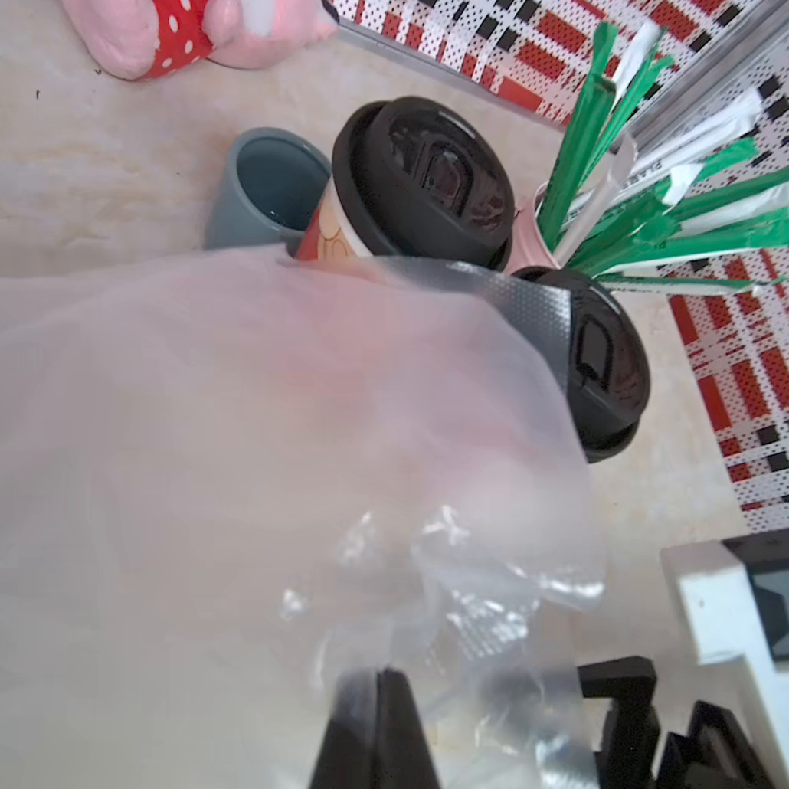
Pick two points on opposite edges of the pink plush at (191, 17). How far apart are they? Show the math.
Actual size ≈ 18.7 cm
Endpoints: (70, 17), (330, 17)
Apparent size = 330 − 70 = 260 px
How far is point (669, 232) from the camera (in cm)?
27.2
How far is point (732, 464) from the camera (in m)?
0.636
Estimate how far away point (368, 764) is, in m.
0.072
